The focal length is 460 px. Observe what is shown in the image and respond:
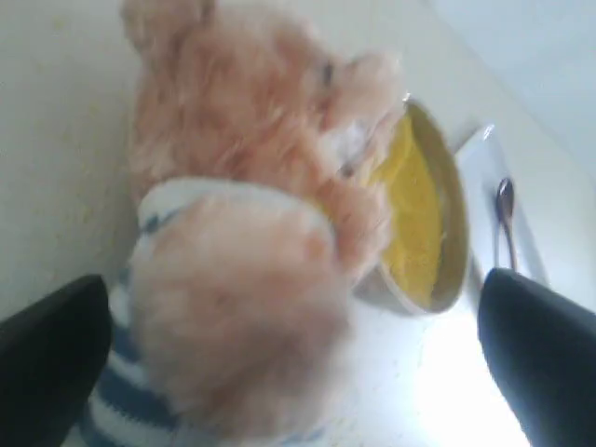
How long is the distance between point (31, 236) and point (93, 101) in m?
0.072

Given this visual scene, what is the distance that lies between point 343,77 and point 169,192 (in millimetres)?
88

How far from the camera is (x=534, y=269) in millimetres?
611

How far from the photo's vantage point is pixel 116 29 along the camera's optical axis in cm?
24.6

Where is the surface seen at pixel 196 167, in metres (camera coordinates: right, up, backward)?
(-0.034, 0.012, -0.158)

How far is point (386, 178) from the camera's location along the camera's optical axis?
319mm

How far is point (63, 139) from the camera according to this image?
213 millimetres

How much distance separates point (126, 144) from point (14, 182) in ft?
0.180

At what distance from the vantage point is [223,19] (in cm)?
16.2

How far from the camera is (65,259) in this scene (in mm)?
201

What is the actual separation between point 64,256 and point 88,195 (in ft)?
0.100

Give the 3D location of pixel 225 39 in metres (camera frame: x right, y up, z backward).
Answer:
(-0.025, 0.057, -0.161)

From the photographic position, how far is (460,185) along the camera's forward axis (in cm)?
35.6

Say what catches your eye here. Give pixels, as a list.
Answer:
- blurred bear (243, 242)

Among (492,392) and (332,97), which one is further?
(492,392)

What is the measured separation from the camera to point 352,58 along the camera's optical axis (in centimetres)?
41.8

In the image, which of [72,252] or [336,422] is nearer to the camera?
[72,252]

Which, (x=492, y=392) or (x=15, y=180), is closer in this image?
(x=15, y=180)
